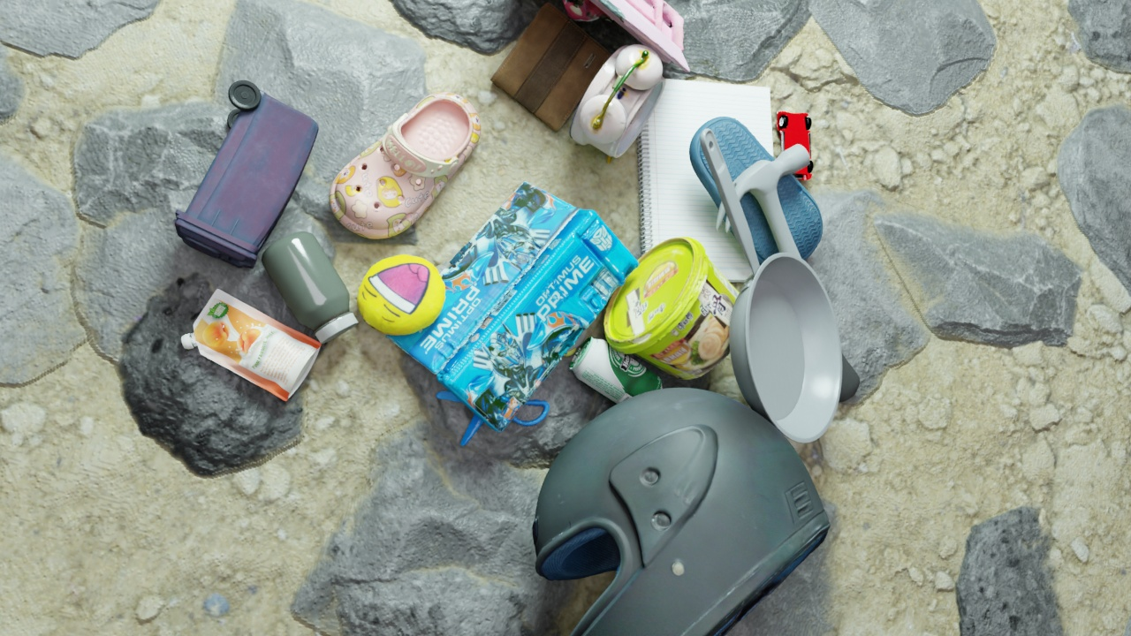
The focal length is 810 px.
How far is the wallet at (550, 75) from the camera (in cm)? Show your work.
Opposite edges: (580, 27), (522, 107)
Actual span parallel to the image plane ≈ 11.5 cm
Span in pixels = √((580 - 522)² + (107 - 27)²) = 99 px
Depth = focal length × actual span / span in pixels = 810 × 11.5 / 99 = 94.1 cm
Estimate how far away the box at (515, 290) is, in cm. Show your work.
Opposite edges: (586, 209), (442, 398)
Actual span parallel to the image plane ≈ 25.3 cm
Span in pixels = √((586 - 442)² + (398 - 209)²) = 238 px
Depth = focal length × actual span / span in pixels = 810 × 25.3 / 238 = 86.1 cm
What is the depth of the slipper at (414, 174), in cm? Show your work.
Opposite edges: (345, 228), (470, 104)
Actual span parallel to the image plane ≈ 18.7 cm
Span in pixels = √((470 - 345)² + (228 - 104)²) = 176 px
Depth = focal length × actual span / span in pixels = 810 × 18.7 / 176 = 86.1 cm
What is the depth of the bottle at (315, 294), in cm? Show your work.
Opposite edges: (281, 238), (338, 335)
Actual span parallel to the image plane ≈ 11.6 cm
Span in pixels = √((338 - 281)² + (335 - 238)²) = 113 px
Depth = focal length × actual span / span in pixels = 810 × 11.6 / 113 = 83.2 cm
